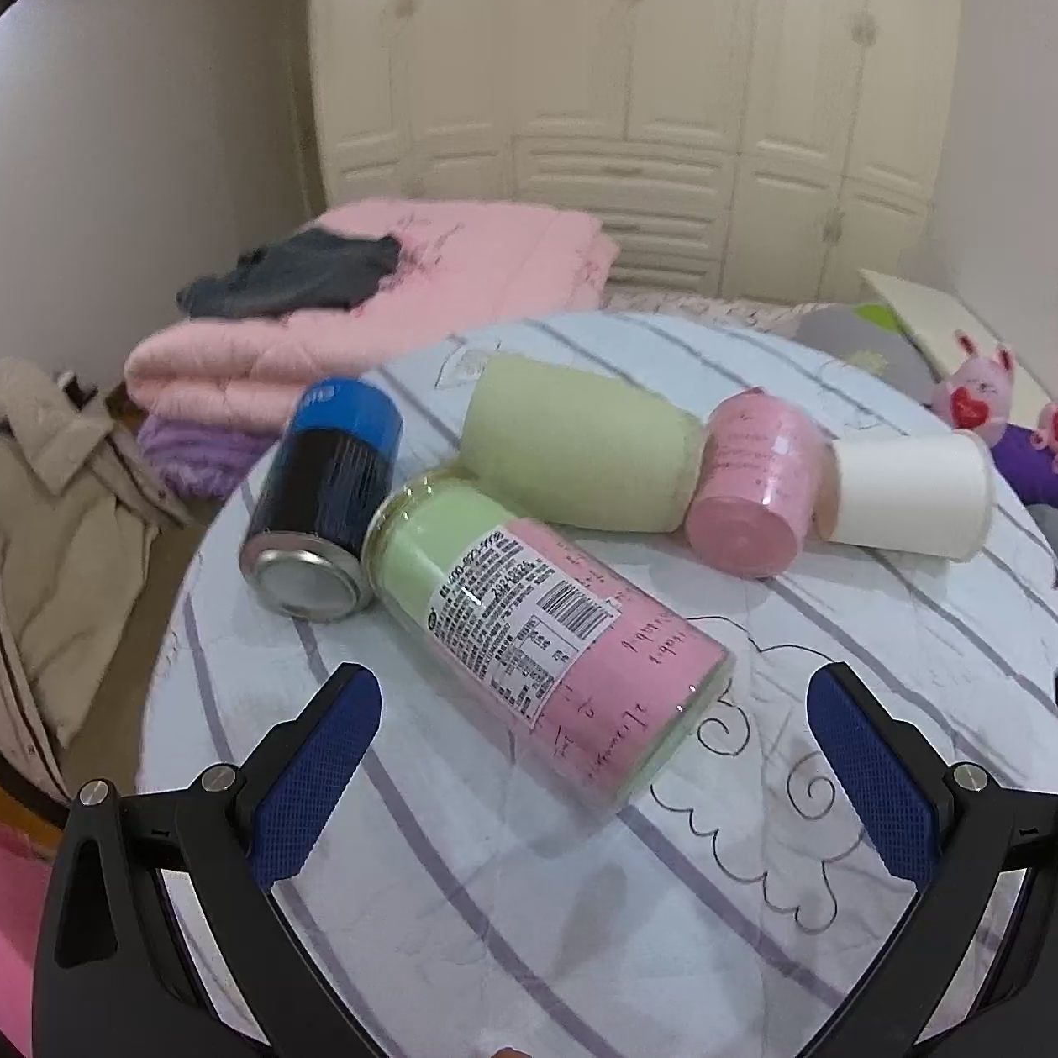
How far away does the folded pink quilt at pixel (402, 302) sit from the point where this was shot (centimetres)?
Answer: I'd say 81.7 cm.
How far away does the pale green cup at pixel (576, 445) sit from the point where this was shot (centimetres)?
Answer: I'd say 22.3 cm.
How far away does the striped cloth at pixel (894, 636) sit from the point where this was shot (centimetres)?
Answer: I'd say 21.9 cm.
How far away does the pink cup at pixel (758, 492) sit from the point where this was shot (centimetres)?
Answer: I'd say 21.2 cm.
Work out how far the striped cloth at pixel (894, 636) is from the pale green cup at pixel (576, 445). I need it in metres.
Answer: My estimate is 0.180 m.
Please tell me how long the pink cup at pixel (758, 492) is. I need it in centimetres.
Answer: 8.8 cm.
